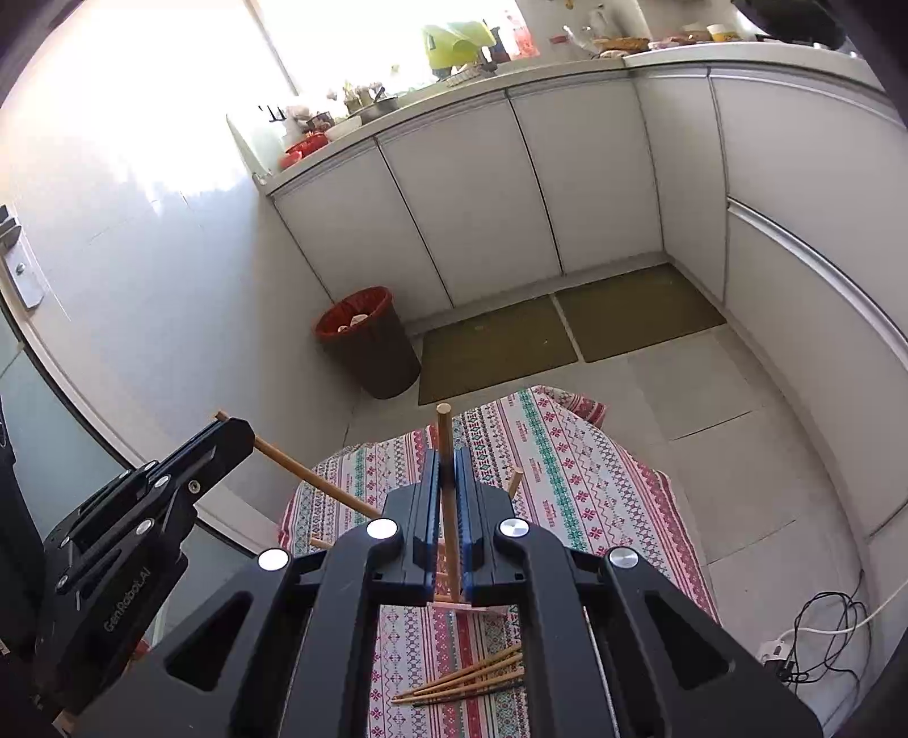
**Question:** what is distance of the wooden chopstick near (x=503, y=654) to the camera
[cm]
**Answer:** ~29.4 centimetres.

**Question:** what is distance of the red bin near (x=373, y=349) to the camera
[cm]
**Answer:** ~100.8 centimetres.

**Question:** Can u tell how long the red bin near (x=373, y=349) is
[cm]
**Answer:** ~36.9 centimetres.

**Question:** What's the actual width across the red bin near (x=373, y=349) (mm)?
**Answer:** ~230 millimetres.

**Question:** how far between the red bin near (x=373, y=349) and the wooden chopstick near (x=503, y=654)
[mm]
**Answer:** ~858 millimetres.

